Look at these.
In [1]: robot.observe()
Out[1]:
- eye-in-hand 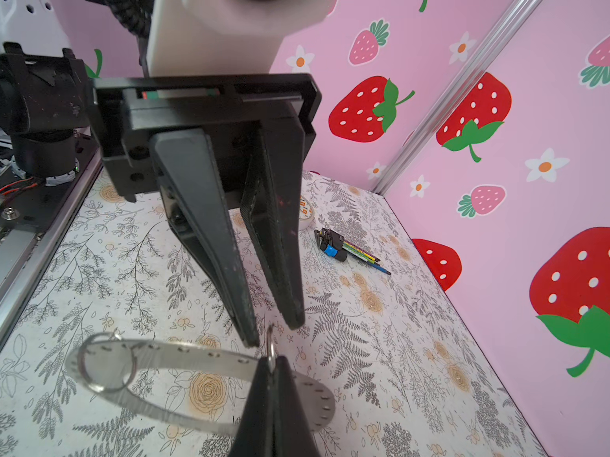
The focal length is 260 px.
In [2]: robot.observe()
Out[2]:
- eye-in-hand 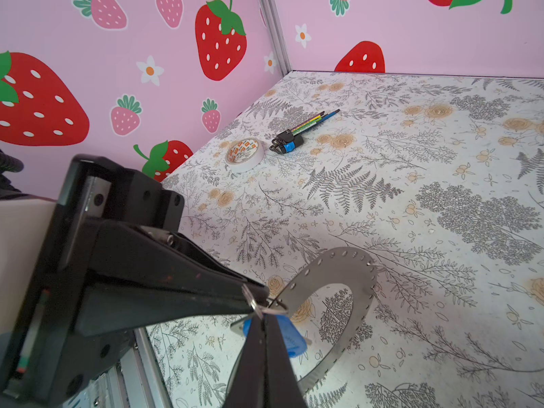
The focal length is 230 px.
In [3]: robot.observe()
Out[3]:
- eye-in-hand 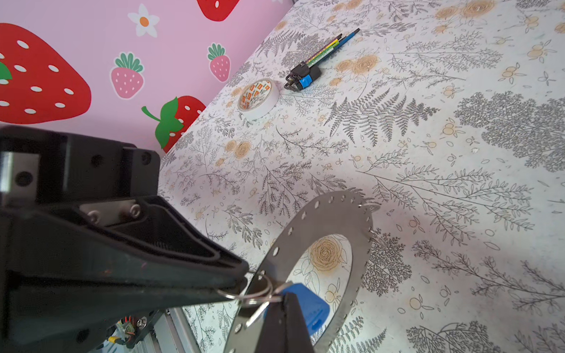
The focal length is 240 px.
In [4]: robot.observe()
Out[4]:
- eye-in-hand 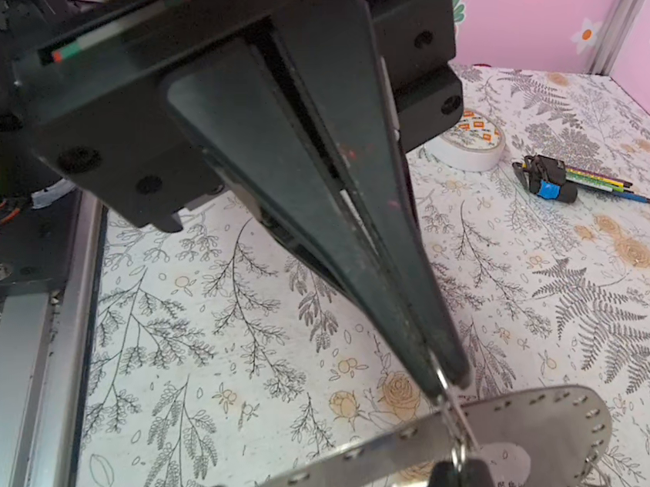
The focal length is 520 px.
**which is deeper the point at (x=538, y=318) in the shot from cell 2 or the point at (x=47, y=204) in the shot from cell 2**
the point at (x=538, y=318) in the shot from cell 2

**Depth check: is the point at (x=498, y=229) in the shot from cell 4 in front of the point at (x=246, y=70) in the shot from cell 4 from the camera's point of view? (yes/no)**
no

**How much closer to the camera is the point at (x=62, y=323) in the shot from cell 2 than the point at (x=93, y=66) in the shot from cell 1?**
16.1 inches

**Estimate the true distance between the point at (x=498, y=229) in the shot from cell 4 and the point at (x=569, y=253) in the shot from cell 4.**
2.9 inches

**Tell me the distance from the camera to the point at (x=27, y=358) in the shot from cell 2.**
3.6 inches

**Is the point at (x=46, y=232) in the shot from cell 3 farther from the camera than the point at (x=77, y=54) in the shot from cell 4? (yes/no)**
no

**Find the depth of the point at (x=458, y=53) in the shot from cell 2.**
18.5 inches

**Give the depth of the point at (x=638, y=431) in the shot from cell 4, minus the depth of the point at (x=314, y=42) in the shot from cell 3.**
-7.6 inches

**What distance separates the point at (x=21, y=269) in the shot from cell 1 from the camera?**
9.6 inches

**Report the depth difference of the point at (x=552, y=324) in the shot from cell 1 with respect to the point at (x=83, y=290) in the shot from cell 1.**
9.9 inches

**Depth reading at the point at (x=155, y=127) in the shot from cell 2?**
24.5 inches

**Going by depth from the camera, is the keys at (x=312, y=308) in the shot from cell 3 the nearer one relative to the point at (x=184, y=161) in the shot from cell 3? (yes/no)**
yes

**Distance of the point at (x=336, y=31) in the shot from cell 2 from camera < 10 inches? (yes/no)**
no

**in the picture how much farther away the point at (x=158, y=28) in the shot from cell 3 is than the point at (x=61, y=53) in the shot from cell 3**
3.3 inches

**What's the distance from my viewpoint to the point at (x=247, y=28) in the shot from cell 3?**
27.7 inches

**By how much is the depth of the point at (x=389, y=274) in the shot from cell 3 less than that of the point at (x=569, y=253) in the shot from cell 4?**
8.9 inches

